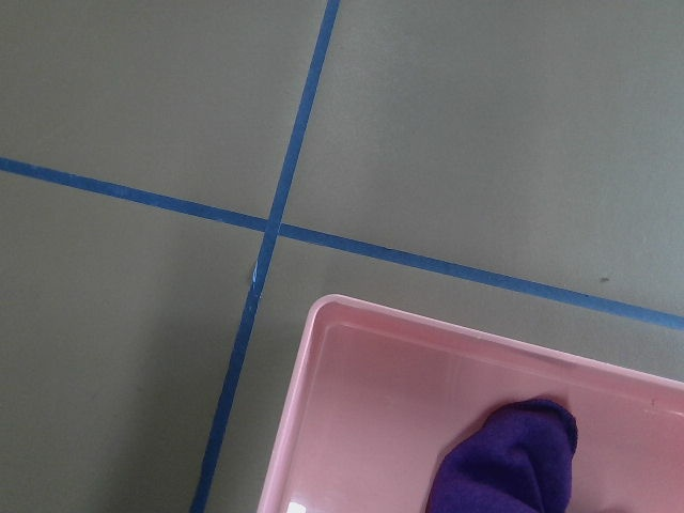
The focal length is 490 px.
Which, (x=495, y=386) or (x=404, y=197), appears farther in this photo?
(x=404, y=197)

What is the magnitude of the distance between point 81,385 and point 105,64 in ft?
0.823

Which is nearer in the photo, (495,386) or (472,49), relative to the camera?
(495,386)

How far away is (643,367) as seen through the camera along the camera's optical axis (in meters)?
0.369

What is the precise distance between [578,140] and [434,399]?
237 millimetres

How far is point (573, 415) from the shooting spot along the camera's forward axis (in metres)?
0.358

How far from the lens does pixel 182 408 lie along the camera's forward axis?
0.354m

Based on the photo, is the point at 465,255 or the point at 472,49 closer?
the point at 465,255

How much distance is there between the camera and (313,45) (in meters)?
0.406

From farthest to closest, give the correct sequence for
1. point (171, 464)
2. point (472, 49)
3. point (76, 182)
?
point (472, 49)
point (76, 182)
point (171, 464)

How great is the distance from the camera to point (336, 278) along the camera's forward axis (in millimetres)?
373

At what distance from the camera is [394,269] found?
376 mm

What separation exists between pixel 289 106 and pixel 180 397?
0.237m

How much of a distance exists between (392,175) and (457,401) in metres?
0.177

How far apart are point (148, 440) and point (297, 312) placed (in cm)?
13.8

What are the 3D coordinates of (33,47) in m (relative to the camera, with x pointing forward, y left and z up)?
(0.398, 0.251, 0.168)

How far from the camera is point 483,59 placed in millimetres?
409

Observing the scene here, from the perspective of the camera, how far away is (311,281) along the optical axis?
14.67 inches

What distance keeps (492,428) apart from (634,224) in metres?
0.196

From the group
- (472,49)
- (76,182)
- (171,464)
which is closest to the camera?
(171,464)

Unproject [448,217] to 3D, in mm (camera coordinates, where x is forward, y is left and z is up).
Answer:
(385, -82, 29)

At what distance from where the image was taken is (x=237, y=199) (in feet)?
1.253

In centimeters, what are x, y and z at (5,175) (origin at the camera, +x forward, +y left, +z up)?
(37.9, 26.0, 6.1)
